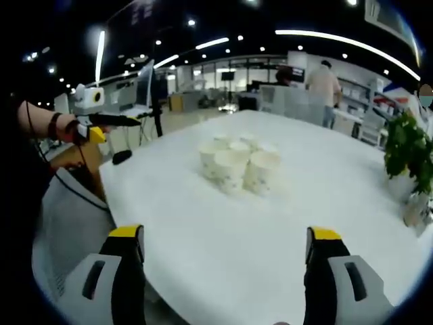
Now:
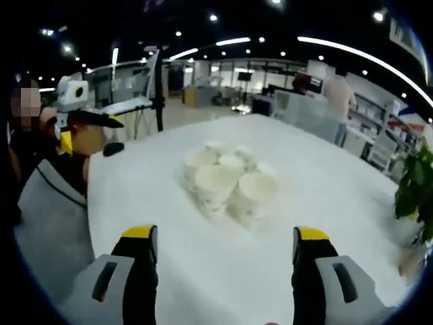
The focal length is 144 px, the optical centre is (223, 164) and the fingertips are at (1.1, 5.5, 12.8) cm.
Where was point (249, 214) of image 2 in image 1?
[263, 183]
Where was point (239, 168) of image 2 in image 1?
[247, 150]
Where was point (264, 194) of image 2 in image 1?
[272, 164]
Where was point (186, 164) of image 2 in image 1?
[202, 153]
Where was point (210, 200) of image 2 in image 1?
[230, 176]
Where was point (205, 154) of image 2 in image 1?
[216, 143]
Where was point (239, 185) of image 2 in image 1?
[250, 161]
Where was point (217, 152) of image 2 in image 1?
[225, 141]
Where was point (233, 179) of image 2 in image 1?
[245, 157]
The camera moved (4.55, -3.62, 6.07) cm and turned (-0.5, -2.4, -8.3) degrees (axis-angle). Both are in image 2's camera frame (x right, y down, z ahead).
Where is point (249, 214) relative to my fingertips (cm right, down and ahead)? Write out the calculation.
In image 1: (263, 183)
Lens distortion: too large to triangulate
Depth: about 23.8 cm
Right of the camera: about 4.6 cm
Down from the camera: about 8.8 cm
From the fingertips = (right, down, depth) - fingertips = (4.6, 8.8, 23.8) - (1.1, 5.5, 12.8) = (3.5, 3.3, 11.0) cm
Between the fingers? no
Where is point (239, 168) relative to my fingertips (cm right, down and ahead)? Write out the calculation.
In image 1: (247, 150)
Lens distortion: small
Without the rotation = (247, 150) rotated by (0.5, 2.4, 8.3) degrees = (255, 153)
Parallax in x = 255 - 239 = 16 px
Pixels from centre = 255 - 223 = 32 px
Depth = (focal length * move right - pixels from centre * move ahead) / parallax = (144 * 4.55 - 32 * 6.07) / 16 = (655.2 - 194.24) / 16 = 460.96 / 16 = 28.8 cm
Right of the camera = (x - centre x) * depth / focal length = (239 - 223) * 28.8 / 144 = 3.2 cm
Down from the camera = (y - centre y) * depth / focal length = (168 - 164) * 28.8 / 144 = 0.8 cm
From the fingertips = (right, down, depth) - fingertips = (3.2, 0.8, 28.8) - (1.1, 5.5, 12.8) = (2.1, -4.7, 16.0) cm
Between the fingers? no
